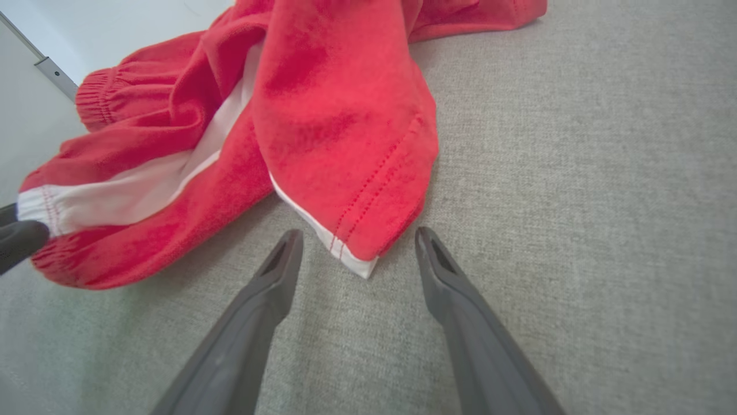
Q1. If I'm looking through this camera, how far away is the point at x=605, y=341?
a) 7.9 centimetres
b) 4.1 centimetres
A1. a)

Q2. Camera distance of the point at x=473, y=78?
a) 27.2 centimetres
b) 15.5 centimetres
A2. b)

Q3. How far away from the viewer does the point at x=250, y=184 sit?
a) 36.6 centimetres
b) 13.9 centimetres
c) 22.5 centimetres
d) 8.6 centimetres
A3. b)

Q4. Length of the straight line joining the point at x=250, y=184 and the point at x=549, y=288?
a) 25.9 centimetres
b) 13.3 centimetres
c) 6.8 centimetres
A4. b)

